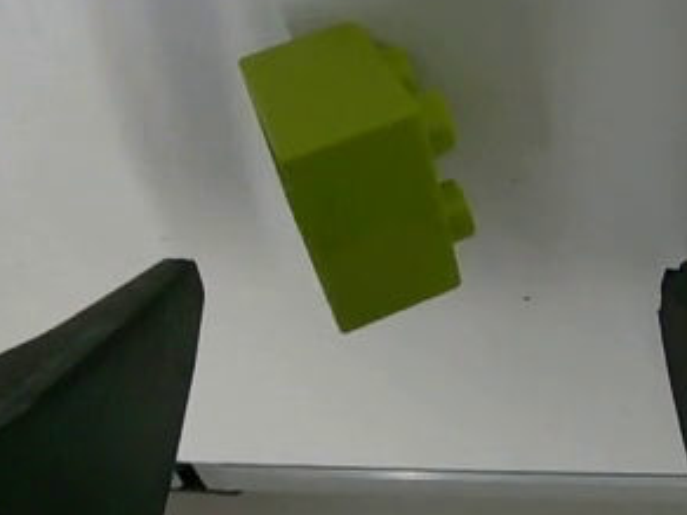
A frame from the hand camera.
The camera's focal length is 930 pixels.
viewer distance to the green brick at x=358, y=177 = 124 millimetres
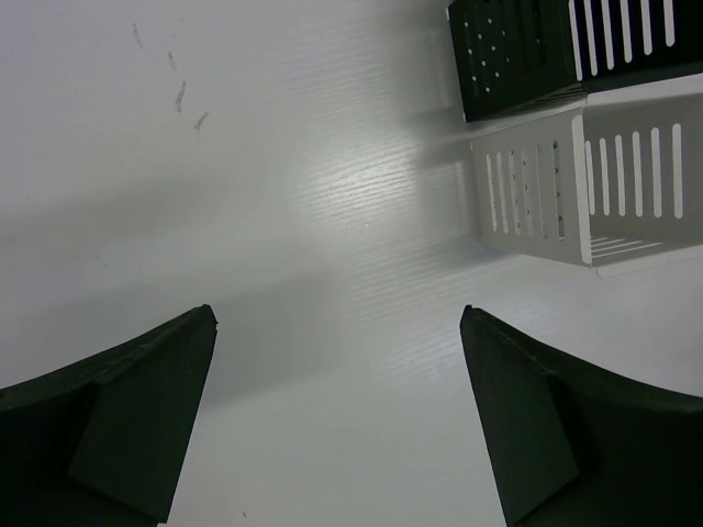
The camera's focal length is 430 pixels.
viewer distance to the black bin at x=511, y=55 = 224 millimetres
